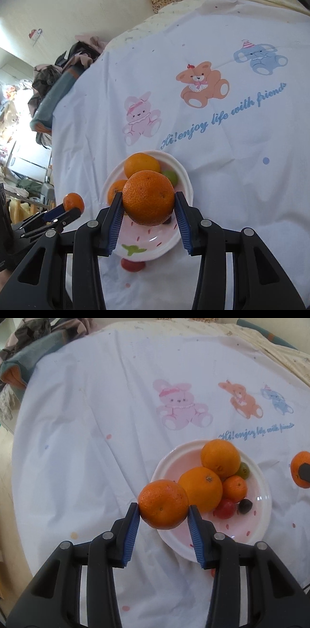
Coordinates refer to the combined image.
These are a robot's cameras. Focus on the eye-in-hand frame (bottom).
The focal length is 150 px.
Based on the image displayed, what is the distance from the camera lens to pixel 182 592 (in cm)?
15.0

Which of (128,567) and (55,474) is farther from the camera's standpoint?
(55,474)

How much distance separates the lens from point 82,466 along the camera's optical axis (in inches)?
8.22

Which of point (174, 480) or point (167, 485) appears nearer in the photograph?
point (167, 485)

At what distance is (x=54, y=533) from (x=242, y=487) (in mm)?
279

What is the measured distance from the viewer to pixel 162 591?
0.494ft

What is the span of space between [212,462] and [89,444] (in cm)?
19.6

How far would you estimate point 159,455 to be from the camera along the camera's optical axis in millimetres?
235

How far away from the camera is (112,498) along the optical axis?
0.198 meters

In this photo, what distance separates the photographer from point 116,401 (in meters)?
0.272

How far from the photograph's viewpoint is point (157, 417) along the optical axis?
26.7cm

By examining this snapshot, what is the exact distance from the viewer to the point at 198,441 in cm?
23.1

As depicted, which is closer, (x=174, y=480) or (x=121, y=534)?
(x=121, y=534)

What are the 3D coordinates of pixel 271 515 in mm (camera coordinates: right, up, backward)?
(198, -75, -186)

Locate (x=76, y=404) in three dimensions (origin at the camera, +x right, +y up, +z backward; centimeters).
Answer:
(-17.4, 14.9, -26.4)

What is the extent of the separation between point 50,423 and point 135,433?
0.628 ft

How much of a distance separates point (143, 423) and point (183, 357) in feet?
1.039
